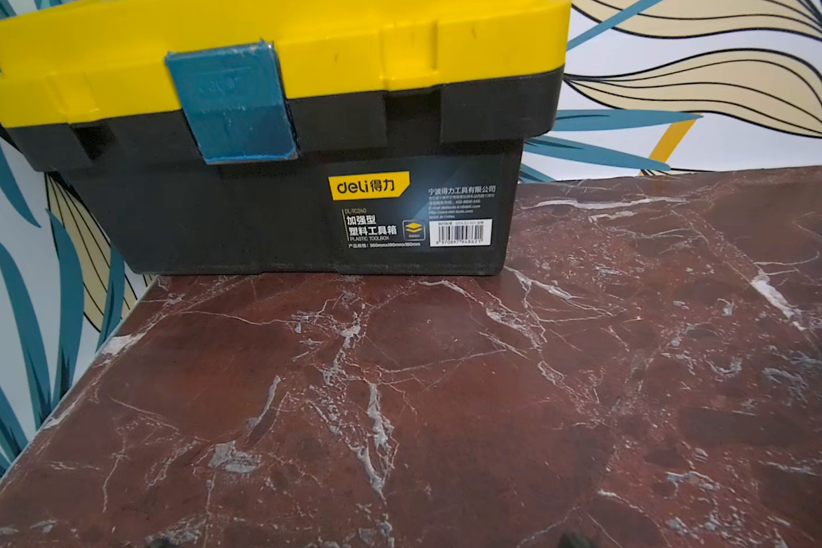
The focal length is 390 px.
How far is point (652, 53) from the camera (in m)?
0.34
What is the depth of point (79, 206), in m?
0.36
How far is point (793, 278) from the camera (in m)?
0.26
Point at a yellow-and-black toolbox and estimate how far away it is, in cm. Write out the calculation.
Position in the image: (294, 165)
Edge pixels: (5, 129), (550, 129)
Span in pixels = 550 - 5 = 545 px
Actual span ≈ 34.3 cm
Distance = focal length × actual span / span in pixels = 390 × 34.3 / 545 = 24.5 cm
